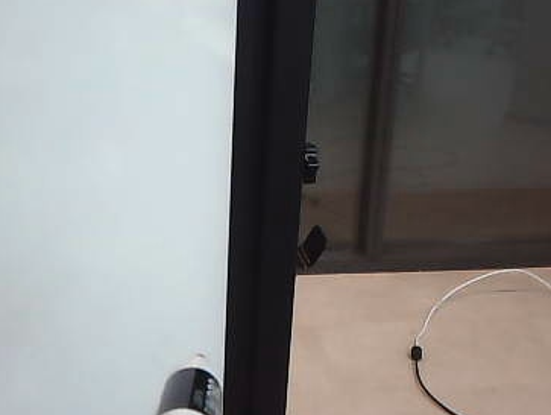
Checking the spot at (x=462, y=78) against the spot at (x=450, y=371), the farther from the camera turns out to be the spot at (x=462, y=78).
The nearer to the camera, of the spot at (x=434, y=169) and the spot at (x=460, y=362), is the spot at (x=460, y=362).
The actual distance between the spot at (x=427, y=304) and the spot at (x=462, y=78) is close to 0.71 m.
The real-world distance between the spot at (x=434, y=169) and the spot at (x=450, y=371) is approximately 0.69 m.
The distance between the camera and the spot at (x=342, y=224) comes out to 2.31 m.
The depth of the spot at (x=535, y=31) is 2.16 m.
The picture puts the spot at (x=427, y=304) at a depth of 2.22 m.
